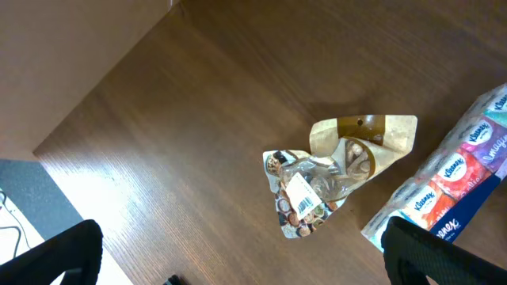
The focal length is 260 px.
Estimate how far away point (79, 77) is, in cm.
44.7
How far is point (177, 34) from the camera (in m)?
0.478
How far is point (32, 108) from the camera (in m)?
0.422
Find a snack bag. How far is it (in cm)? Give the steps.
Pixel: (358, 142)
Endpoints: (275, 199), (416, 120)
Apparent size = √((416 − 275)² + (199 − 120)²) = 162 px
True size ≈ 20.6 cm
Distance = focal length × true size ÷ apparent size = 260 × 20.6 ÷ 162 = 33.1 cm
